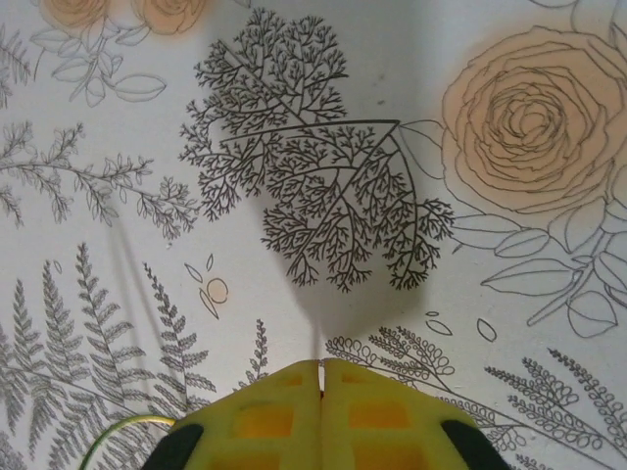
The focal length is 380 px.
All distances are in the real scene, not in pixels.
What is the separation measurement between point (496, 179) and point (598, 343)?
0.131ft

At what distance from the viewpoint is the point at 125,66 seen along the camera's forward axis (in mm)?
120

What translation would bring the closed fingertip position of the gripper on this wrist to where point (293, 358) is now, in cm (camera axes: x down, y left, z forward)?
(-0.2, 0.7, 1.0)

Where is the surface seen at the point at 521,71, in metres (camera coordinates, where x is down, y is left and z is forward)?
(-0.035, -0.044, 0.081)

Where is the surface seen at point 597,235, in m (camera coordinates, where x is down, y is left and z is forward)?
(0.000, -0.058, 0.078)

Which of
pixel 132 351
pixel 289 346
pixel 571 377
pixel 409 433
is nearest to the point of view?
pixel 409 433

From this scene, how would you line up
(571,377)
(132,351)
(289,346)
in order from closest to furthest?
(571,377) < (289,346) < (132,351)

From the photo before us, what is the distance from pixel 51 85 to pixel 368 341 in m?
0.137

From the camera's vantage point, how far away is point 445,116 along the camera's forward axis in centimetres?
8.7

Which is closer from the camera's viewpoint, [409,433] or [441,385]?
[409,433]

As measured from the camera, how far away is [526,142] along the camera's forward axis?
0.081m

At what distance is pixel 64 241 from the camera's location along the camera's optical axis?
13.3 centimetres

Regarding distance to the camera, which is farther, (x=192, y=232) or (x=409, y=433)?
(x=192, y=232)

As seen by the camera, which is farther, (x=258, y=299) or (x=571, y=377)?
(x=258, y=299)

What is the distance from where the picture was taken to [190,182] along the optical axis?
0.371 ft

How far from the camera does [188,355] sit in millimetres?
116

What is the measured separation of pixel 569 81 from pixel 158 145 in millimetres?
108

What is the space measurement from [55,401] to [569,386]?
0.537 feet

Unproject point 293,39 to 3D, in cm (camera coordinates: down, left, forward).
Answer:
(-5.1, 0.6, 9.9)

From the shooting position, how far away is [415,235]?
0.091 m

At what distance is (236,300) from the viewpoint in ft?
0.358

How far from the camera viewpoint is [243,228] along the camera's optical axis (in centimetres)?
10.7

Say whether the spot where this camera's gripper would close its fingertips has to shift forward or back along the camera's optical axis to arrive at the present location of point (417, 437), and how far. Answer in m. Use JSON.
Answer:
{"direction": "back", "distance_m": 0.034}

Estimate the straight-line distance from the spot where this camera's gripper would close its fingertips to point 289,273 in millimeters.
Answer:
28

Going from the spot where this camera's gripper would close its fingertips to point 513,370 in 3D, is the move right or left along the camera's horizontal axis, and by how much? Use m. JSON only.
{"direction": "right", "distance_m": 0.043}

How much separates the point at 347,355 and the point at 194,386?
5.1 cm

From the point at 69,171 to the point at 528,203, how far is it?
141 mm
